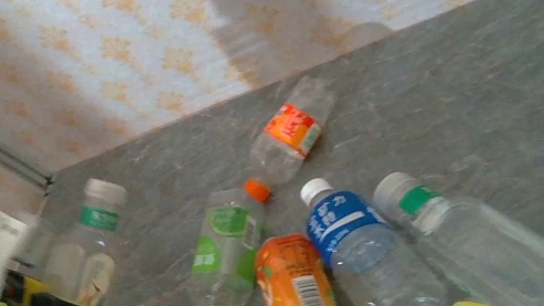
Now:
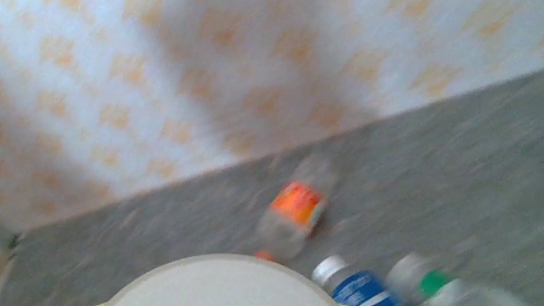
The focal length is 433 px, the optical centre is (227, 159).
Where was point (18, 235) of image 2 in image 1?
[51, 175]
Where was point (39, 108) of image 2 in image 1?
[44, 45]
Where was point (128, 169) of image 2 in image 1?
[139, 104]
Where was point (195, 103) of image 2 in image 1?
[192, 28]
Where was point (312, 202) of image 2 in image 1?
[305, 125]
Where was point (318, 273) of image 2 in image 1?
[303, 195]
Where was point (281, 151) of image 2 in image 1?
[287, 77]
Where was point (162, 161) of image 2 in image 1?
[170, 94]
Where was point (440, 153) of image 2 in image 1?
[452, 64]
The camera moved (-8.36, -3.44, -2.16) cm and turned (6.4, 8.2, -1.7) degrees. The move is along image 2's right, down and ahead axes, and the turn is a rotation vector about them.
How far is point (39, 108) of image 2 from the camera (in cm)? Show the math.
Same point in image 1: (44, 45)
Lens distortion: small
Without the rotation = (44, 45) rotated by (-6.4, -8.2, 1.7) degrees = (-26, 83)
Shift in x = -26 - 39 = -65 px
Pixels from centre = -26 - 227 = -253 px
Depth = (focal length × move right - pixels from centre × move ahead) / shift = (433 × (-8.36) - (-253) × (-2.16)) / (-65) = (-3619.88 - 546.48) / (-65) = -4166.36 / (-65) = 64.1 cm
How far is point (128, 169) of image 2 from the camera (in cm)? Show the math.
Same point in image 1: (139, 104)
Lens distortion: small
Without the rotation = (139, 104) rotated by (-6.4, -8.2, 1.7) degrees = (74, 148)
Shift in x = 74 - 128 = -54 px
Pixels from centre = 74 - 227 = -153 px
Depth = (focal length × move right - pixels from centre × move ahead) / shift = (433 × (-8.36) - (-153) × (-2.16)) / (-54) = (-3619.88 - 330.48) / (-54) = -3950.36 / (-54) = 73.2 cm
